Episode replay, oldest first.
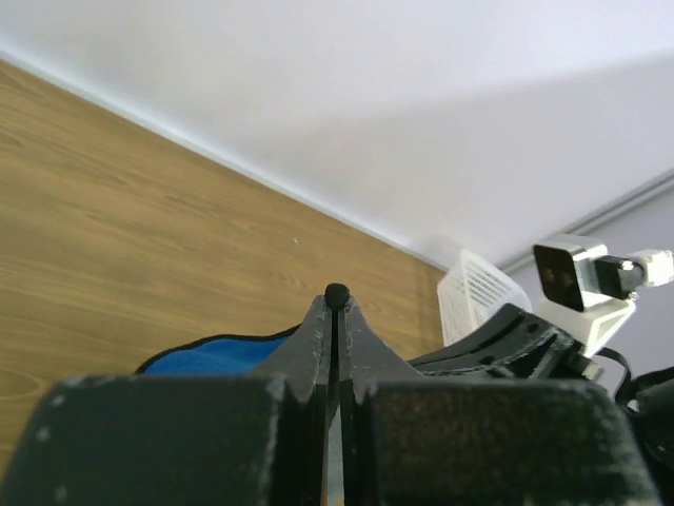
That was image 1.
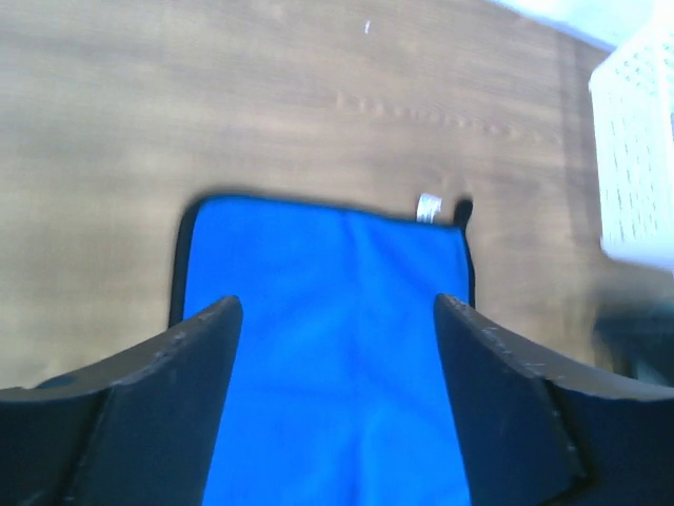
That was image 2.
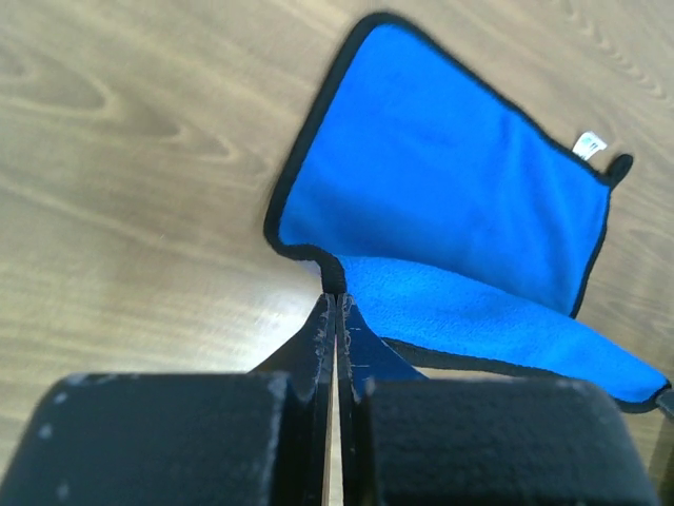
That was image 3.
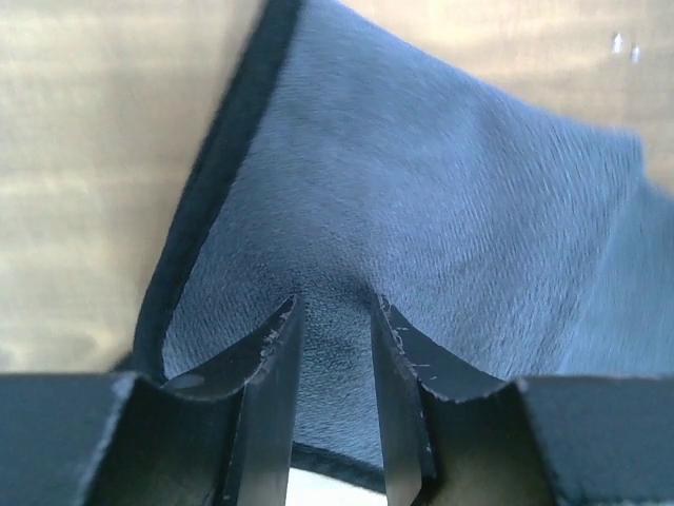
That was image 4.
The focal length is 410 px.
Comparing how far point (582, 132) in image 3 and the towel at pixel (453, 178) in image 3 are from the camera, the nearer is the towel at pixel (453, 178) in image 3.
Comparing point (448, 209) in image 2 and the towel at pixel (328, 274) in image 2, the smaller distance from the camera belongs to the towel at pixel (328, 274) in image 2.
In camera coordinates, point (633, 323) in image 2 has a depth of 0.552 metres.
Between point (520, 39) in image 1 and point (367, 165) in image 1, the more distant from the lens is point (367, 165) in image 1.
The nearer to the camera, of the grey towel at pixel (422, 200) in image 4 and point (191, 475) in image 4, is point (191, 475) in image 4.
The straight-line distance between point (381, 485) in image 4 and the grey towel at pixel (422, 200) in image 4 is 0.118 metres.
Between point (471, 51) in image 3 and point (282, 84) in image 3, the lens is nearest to point (282, 84) in image 3.
